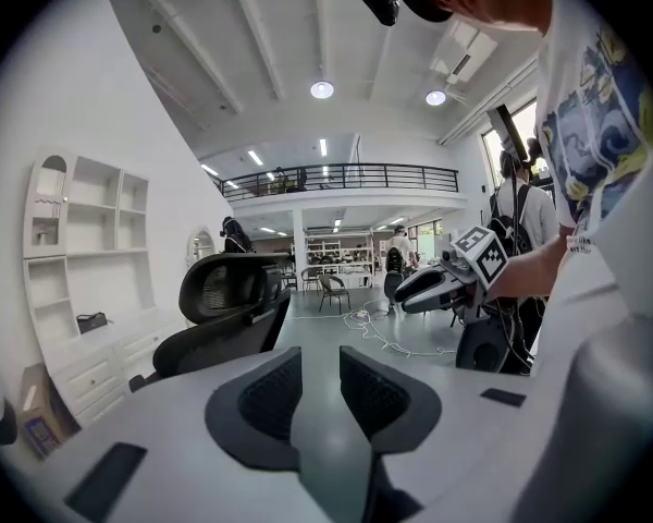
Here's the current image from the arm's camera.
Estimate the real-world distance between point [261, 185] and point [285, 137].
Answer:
1.83 m
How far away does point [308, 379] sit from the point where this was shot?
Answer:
1.28 m
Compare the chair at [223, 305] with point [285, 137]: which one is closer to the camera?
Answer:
the chair at [223, 305]
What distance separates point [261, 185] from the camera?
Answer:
4.94 m
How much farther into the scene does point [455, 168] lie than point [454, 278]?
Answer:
4.18 m
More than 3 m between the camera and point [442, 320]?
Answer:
no
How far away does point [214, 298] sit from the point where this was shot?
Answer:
0.33 m
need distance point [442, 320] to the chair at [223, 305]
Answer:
2.77 m
